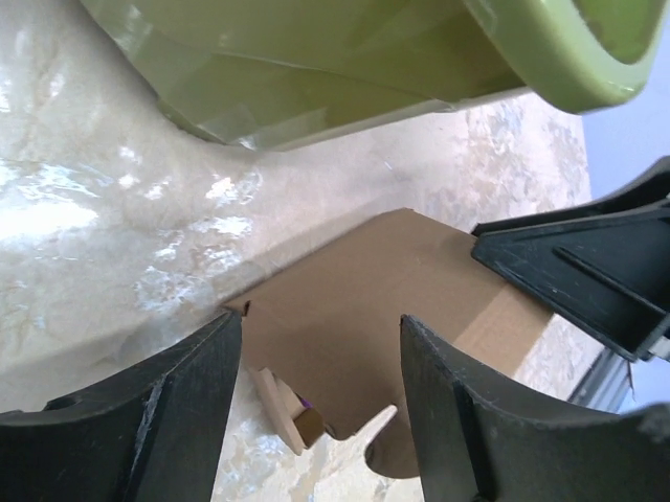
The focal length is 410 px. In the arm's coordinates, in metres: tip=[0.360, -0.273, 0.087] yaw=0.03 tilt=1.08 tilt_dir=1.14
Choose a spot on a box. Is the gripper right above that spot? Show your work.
Box: pixel (321, 321)
Going straight down, the gripper lands at: (251, 313)
Gap right in the image ≈ 0.020 m
Gap up in the image ≈ -0.003 m
Image right, in the arm's axes = (cos(yaw), sin(yaw)) = (cos(0.03), sin(0.03)) = (1.000, 0.030)
Image up, in the arm's axes = (-sin(yaw), cos(yaw)) = (-0.030, 1.000)
Move = gap right * image right + gap up * image up = 0.020 * (1.000, 0.030) + (-0.003) * (-0.030, 1.000) = (0.020, -0.002) m
New position = tip + move = (0.360, -0.273) + (0.020, -0.002) = (0.380, -0.275) m
Distance to move = sqrt(0.020^2 + (-0.002)^2) = 0.02010 m
Lined up (within 0.02 m)? 0.02010 >= 0.02, so no
